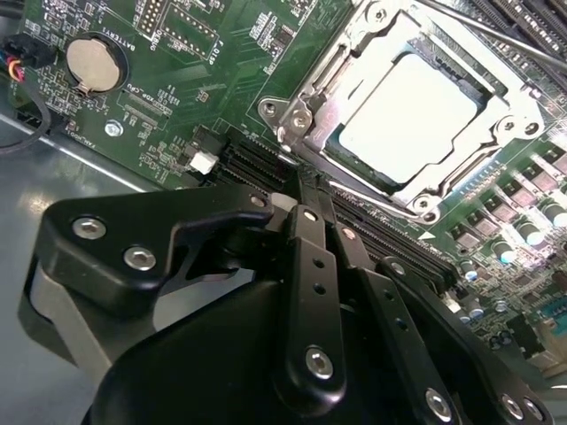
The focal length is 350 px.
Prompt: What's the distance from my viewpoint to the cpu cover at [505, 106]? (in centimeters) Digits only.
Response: 13.4

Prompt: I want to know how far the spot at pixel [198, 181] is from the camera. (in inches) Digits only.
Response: 5.8

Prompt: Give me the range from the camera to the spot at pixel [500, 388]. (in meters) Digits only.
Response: 0.079

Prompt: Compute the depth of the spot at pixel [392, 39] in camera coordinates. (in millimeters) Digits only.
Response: 122

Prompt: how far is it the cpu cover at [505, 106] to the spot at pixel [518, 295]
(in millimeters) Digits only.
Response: 123

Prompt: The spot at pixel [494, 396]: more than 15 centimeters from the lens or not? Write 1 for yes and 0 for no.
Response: 0

